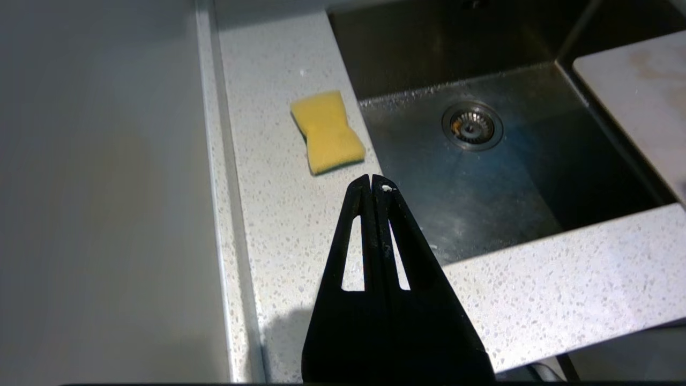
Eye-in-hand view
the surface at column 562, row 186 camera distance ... 61.9 centimetres.
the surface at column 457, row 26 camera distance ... 61.9 centimetres.
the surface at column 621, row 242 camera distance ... 34.4 centimetres.
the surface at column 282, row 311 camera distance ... 34.4 centimetres.
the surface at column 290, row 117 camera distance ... 44.9 centimetres.
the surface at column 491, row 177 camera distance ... 63.3 centimetres.
